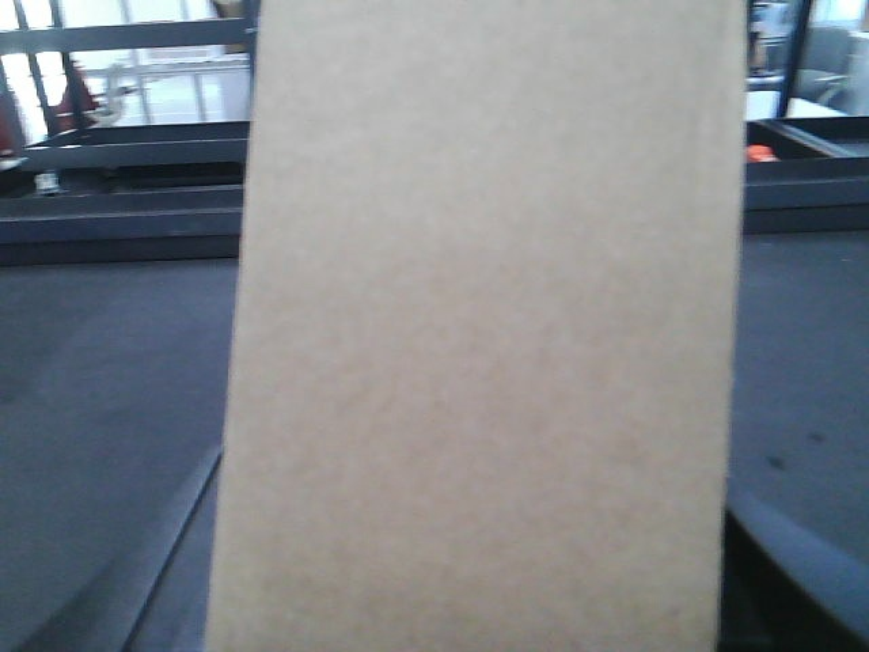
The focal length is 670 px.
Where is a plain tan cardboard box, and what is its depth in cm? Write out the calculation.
Location: (489, 341)
Edge pixels: (236, 311), (734, 341)
Size in the image = sqrt((734 - 236)^2 + (341 - 311)^2) = 499 px
Physical size: about 5.8 cm
Depth = focal length * physical size / size in the image = 670 * 5.8 / 499 = 7.8 cm
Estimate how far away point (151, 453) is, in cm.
61.9
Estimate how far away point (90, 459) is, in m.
0.612
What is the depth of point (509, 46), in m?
0.078
